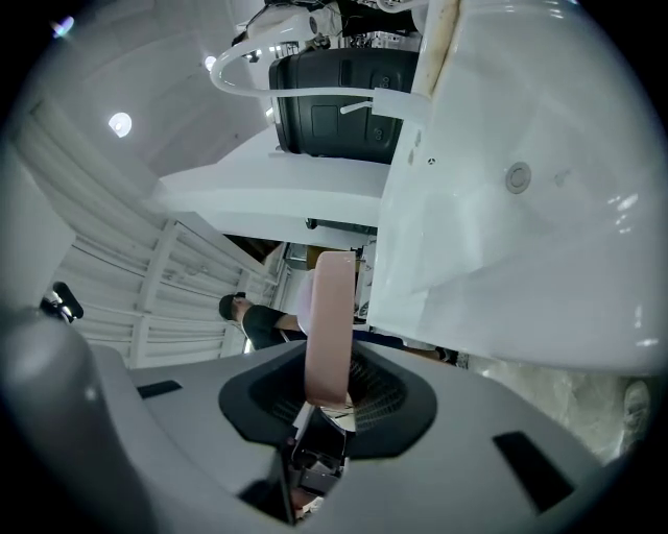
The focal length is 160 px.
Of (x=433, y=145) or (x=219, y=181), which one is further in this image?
(x=219, y=181)

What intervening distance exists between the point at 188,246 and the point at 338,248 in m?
2.02

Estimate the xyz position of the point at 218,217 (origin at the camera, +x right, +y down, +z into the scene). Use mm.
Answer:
(-1414, -584, 1616)

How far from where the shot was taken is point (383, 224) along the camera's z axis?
568mm

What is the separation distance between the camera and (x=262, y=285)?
362.7cm

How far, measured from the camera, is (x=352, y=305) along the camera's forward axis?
88mm

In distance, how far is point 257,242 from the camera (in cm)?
303.9

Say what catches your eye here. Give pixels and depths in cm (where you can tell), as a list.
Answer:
- sink basin (544, 210)
- pink soap dish (332, 326): 8.3 cm

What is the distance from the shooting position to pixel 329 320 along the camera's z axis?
0.09 metres

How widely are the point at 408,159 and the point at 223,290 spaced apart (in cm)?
315.8

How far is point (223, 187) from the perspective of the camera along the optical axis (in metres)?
0.68

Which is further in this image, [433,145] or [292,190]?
[292,190]

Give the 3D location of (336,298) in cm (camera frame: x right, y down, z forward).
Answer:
(0.1, 1.9, 8.9)

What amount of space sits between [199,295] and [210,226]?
1073 millimetres

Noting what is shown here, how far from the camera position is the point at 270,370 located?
2.44 inches

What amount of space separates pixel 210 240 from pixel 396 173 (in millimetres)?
2296

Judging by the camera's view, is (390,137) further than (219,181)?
No

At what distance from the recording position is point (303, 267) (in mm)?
2834
